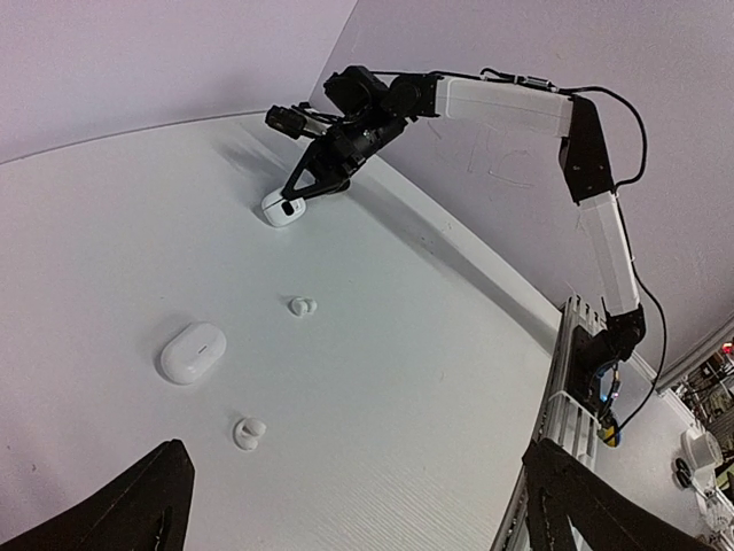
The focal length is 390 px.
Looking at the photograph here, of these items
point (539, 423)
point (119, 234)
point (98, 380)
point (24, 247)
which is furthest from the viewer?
point (539, 423)

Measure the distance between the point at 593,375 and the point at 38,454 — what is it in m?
0.71

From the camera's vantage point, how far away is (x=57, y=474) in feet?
0.65

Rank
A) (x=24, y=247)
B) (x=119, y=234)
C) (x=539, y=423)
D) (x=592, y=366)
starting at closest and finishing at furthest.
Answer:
1. (x=24, y=247)
2. (x=119, y=234)
3. (x=539, y=423)
4. (x=592, y=366)

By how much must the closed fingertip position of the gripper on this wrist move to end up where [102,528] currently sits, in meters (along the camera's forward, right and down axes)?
(-0.041, -0.048, -0.004)

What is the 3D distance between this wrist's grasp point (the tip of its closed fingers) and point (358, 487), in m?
0.25

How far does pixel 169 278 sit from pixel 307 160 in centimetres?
23.1

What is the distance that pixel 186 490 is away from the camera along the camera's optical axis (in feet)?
0.30

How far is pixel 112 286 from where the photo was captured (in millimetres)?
328

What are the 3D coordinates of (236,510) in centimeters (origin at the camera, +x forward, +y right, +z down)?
(24.7, -9.0, 18.2)

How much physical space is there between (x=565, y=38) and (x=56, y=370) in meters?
0.86

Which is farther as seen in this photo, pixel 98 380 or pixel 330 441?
pixel 330 441

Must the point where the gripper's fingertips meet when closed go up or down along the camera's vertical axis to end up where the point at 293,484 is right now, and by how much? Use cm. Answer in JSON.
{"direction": "down", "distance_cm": 12.2}

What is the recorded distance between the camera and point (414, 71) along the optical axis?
28.77 inches

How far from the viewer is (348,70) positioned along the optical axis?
0.50 meters

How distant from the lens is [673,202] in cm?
55.3

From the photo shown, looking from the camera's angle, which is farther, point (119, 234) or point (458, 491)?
point (119, 234)

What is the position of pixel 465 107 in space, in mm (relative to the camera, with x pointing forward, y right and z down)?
(455, 138, -205)

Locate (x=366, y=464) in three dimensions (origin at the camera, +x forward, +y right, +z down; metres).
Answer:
(0.322, 0.009, 0.176)

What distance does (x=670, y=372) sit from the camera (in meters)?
0.65

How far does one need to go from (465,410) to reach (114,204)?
475 millimetres

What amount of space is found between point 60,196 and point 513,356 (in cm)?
63.8

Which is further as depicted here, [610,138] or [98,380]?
[610,138]

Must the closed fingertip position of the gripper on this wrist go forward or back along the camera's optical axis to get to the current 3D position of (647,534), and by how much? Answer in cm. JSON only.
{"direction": "back", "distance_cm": 4.7}

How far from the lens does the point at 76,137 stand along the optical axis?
0.45 metres

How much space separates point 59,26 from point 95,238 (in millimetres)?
273

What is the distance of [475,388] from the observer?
1.485ft
